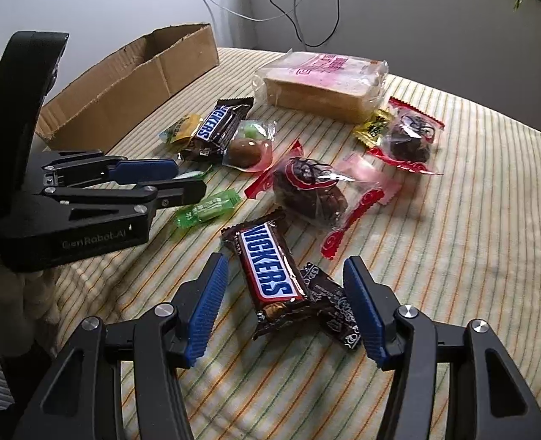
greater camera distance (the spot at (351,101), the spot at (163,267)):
the spot at (351,101)
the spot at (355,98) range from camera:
7.4 inches
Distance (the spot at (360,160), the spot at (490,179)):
4.6 inches
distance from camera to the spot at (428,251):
5.5 inches
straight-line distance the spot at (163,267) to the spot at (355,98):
7.5 inches
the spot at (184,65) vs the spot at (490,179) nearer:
the spot at (490,179)
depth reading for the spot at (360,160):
7.0 inches
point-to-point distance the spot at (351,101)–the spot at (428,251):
5.2 inches
